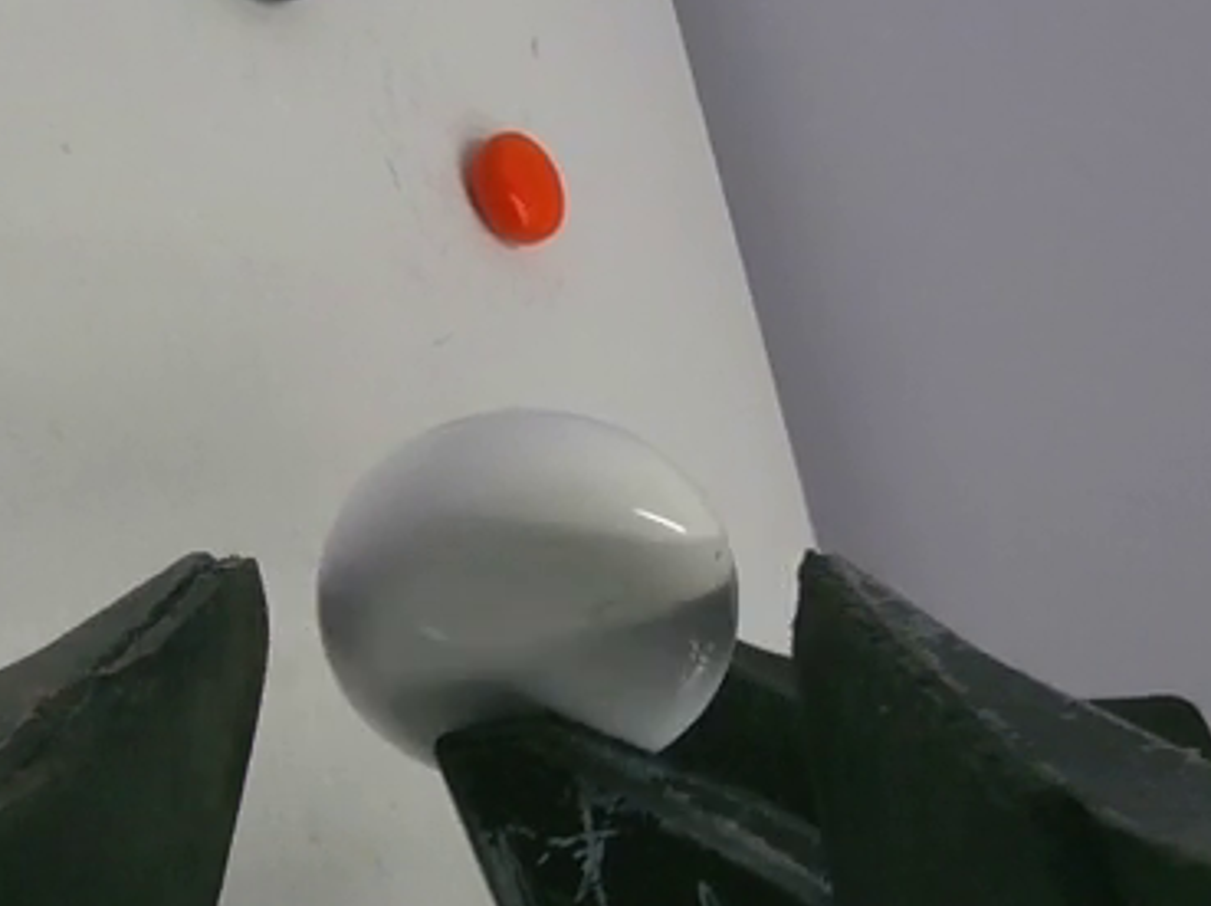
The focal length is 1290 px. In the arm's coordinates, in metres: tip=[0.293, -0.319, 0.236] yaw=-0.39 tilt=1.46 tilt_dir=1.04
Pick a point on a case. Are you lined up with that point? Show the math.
Case: pixel (526, 582)
Where the gripper would land if it went straight down: (520, 585)
Gap right in the picture ≈ -0.009 m
Gap up in the picture ≈ -0.005 m
Picture right, in the arm's axes = (cos(yaw), sin(yaw)) = (cos(-0.39), sin(-0.39)) = (0.925, -0.380)
Picture up, in the arm's axes = (-sin(yaw), cos(yaw)) = (0.380, 0.925)
Move = gap right × picture right + gap up × picture up = -0.009 × (0.925, -0.380) + (-0.005) × (0.380, 0.925) = (-0.010, -0.001) m
New position = tip + move = (0.293, -0.319) + (-0.010, -0.001) = (0.283, -0.320) m
Length of the move = √((-0.010)² + (-0.001)²) = 0.010 m
Lined up (within 0.02 m)? 0.010 < 0.02, so yes
